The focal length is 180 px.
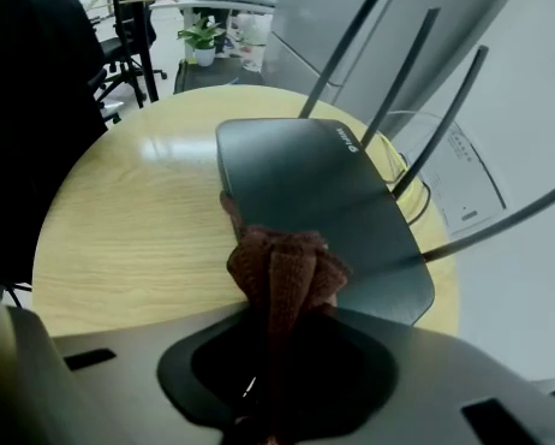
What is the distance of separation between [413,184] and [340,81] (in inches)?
14.32

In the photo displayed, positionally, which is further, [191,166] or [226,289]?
[191,166]

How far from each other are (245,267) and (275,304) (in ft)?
0.08

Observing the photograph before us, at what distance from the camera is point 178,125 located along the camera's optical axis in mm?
213

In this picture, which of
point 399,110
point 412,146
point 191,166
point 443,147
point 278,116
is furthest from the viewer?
point 399,110

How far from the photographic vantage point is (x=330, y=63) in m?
0.15

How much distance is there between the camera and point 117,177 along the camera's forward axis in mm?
166

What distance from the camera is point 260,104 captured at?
27.2 centimetres

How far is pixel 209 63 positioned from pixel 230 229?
89.7 centimetres

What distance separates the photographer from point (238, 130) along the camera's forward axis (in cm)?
17.5

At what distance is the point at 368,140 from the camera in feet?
0.71

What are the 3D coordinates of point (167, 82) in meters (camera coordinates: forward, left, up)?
(1.167, 0.948, 1.180)

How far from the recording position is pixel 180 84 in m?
0.56

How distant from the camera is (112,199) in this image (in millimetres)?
157

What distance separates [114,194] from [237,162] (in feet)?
0.47

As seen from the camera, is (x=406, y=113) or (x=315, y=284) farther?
(x=406, y=113)

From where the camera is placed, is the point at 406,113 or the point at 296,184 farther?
the point at 406,113

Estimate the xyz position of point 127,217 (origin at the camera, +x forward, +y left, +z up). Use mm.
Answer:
(156, 152, 4)

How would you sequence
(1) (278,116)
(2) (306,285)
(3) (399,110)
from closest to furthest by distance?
(2) (306,285), (1) (278,116), (3) (399,110)

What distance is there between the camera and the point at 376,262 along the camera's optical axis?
0.16 metres

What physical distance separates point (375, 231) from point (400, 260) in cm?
4.2

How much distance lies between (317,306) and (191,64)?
1.03 metres

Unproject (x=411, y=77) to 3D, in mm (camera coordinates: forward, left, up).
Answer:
(474, -511, 547)
